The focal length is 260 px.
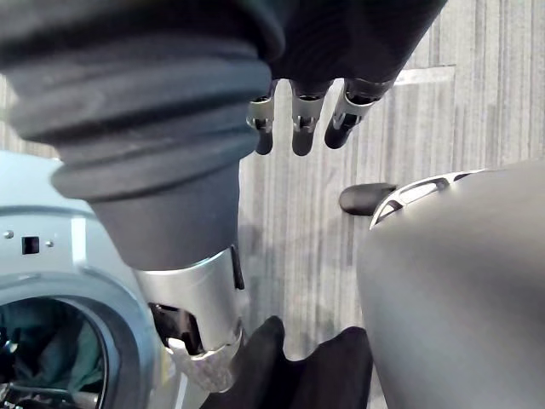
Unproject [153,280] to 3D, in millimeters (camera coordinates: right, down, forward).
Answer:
(-28, 17, 65)

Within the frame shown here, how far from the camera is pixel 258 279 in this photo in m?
0.622

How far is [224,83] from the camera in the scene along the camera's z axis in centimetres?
5.0

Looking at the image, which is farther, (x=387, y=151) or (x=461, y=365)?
(x=387, y=151)

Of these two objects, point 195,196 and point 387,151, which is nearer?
point 195,196

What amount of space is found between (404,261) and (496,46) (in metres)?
0.659

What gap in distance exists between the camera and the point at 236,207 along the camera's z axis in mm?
70

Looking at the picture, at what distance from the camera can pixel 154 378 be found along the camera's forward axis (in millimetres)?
379

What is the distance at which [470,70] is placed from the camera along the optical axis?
50.6 centimetres

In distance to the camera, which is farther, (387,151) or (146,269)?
(387,151)

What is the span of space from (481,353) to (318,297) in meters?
0.518

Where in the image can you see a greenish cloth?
(48, 354)

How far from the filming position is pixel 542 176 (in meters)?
0.086

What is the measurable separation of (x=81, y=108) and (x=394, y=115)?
61.3cm

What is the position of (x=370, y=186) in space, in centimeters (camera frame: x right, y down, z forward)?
(20.5, -5.4, 50.4)

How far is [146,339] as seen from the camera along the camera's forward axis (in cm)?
36.2

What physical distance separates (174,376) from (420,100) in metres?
0.689

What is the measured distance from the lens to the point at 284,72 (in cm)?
8.3
